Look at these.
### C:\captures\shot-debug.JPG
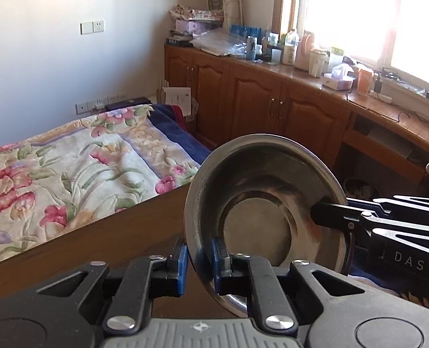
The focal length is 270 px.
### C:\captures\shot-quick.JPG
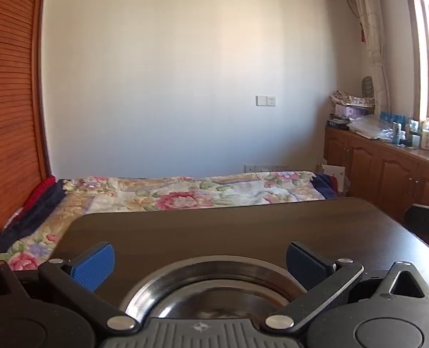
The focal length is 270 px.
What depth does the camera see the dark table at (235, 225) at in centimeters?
About 48.8 centimeters.
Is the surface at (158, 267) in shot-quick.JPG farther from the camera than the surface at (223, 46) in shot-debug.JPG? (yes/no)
No.
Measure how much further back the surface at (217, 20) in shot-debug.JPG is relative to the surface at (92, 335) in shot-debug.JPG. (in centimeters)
About 170.7 centimeters.
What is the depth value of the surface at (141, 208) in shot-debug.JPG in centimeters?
About 35.9 centimeters.
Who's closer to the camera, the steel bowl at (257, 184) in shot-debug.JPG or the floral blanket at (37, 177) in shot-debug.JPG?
The steel bowl.
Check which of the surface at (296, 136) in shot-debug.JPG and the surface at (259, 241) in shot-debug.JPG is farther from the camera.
The surface at (296, 136) in shot-debug.JPG.
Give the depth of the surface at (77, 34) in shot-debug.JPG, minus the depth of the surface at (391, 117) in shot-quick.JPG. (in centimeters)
-22.7 centimeters.
